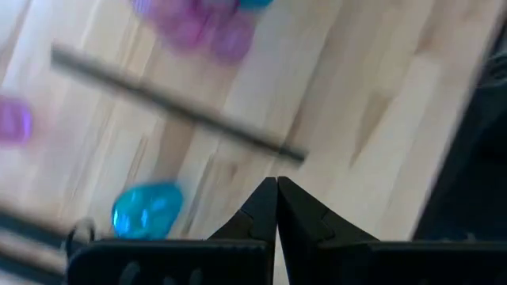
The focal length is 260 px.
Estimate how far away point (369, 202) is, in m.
0.374
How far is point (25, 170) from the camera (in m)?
0.363
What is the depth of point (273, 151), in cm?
36.8
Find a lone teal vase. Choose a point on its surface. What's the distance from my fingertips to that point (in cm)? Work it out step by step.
Where the fingertips would meet: at (279, 189), depth ≈ 11.0 cm
Lone teal vase: at (148, 211), depth ≈ 30.0 cm
Forward = object depth - fingertip depth = 30.0 - 11.0 = 19.0 cm
Right of the fingertips ≈ -13.5 cm
Down from the fingertips ≈ 6.0 cm
Distance = sqrt(forward^2 + right^2 + down^2) = sqrt(19.0^2 + (-13.5)^2 + 6.0^2) = 24.1 cm
